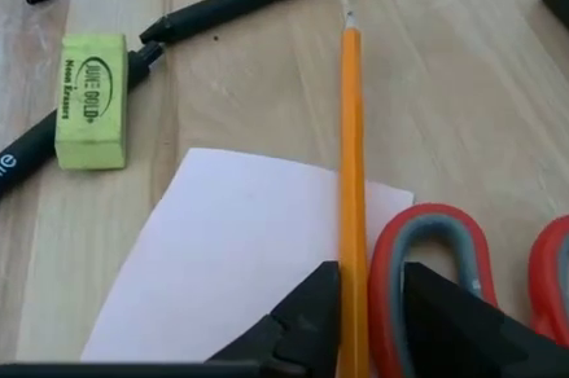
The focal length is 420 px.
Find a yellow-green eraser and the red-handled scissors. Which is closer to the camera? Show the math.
Yellow-green eraser: at (90, 137), depth ≈ 13.4 cm
Red-handled scissors: at (438, 222), depth ≈ 11.4 cm
Compare the depths: 11.4 < 13.4
Closer: red-handled scissors
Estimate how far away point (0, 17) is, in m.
0.18
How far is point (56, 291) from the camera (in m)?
0.12
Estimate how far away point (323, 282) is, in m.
0.09
